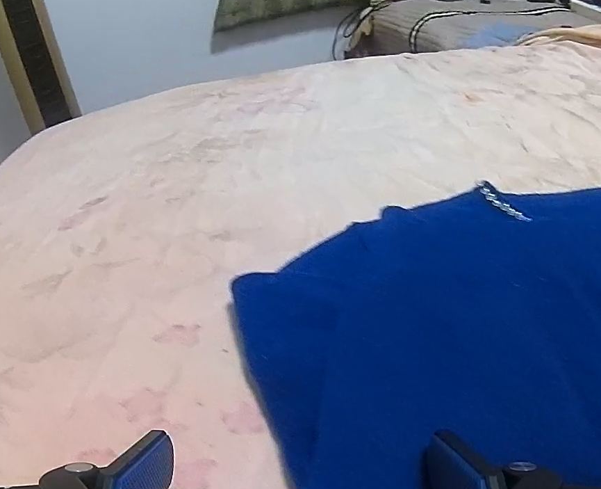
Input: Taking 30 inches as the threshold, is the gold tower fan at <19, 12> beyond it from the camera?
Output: Yes
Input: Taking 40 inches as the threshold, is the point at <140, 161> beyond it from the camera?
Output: No
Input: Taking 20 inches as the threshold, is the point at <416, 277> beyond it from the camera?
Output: No
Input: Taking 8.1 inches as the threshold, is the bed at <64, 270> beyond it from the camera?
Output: Yes
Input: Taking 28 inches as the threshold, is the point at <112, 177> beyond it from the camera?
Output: No
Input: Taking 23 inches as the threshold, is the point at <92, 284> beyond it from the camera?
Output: No
